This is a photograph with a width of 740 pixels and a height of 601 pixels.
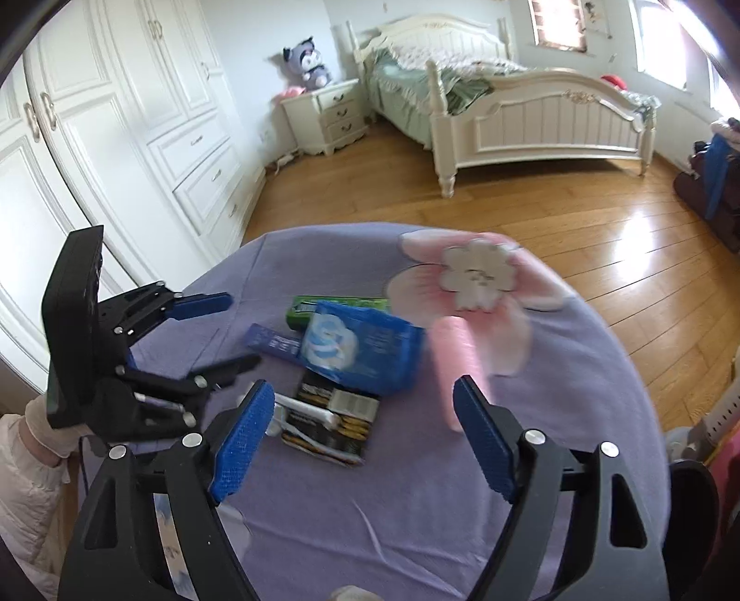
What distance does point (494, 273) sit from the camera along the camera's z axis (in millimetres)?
210

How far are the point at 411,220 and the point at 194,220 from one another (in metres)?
0.97

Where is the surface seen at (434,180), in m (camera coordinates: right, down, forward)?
(0.400, -0.730, 1.476)

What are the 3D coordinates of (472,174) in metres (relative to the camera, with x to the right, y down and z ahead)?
(0.636, -0.790, 1.447)

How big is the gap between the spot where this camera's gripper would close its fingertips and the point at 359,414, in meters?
0.06

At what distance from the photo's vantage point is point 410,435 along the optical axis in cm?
16.3

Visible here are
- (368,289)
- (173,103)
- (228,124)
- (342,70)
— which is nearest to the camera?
(368,289)

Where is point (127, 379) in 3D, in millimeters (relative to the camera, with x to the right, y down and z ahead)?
(-155, 46, 135)

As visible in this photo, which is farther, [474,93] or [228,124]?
[228,124]

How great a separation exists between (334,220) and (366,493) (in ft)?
4.62

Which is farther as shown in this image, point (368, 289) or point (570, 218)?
point (570, 218)

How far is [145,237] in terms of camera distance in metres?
0.69

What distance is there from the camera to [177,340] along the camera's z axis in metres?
0.27

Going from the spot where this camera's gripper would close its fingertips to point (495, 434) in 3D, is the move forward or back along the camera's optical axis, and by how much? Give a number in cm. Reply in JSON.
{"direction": "back", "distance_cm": 5.6}

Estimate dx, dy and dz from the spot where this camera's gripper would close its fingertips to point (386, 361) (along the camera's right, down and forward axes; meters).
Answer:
(0.014, -0.002, 0.055)

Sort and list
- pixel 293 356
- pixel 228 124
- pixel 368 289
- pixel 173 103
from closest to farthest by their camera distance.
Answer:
1. pixel 293 356
2. pixel 368 289
3. pixel 173 103
4. pixel 228 124

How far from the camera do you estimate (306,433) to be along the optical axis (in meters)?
0.17

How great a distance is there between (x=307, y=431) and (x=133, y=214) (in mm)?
908

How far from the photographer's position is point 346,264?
0.26m

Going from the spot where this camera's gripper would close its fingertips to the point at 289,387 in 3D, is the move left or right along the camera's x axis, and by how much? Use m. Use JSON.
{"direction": "left", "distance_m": 0.057}

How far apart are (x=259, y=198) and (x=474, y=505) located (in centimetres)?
220.6

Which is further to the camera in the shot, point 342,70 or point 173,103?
point 342,70

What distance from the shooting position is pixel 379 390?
0.18 m

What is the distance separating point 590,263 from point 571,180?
0.79 m

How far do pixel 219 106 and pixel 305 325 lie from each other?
6.313ft

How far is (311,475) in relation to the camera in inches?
6.23

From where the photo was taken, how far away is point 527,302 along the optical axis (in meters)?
0.19
